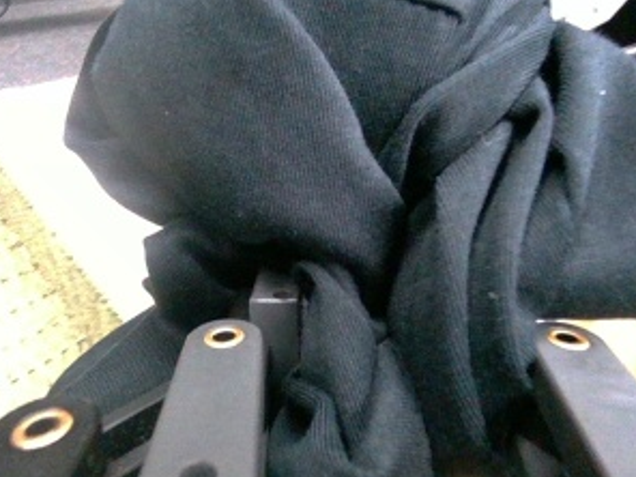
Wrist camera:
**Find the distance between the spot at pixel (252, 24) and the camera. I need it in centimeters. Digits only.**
7.3

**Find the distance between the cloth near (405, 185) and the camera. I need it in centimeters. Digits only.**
8.2

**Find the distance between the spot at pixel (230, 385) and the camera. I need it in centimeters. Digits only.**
6.1

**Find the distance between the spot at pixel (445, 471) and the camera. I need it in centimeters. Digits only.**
6.9

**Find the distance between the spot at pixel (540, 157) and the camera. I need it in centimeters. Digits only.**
7.4

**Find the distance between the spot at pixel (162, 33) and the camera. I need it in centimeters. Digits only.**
7.8

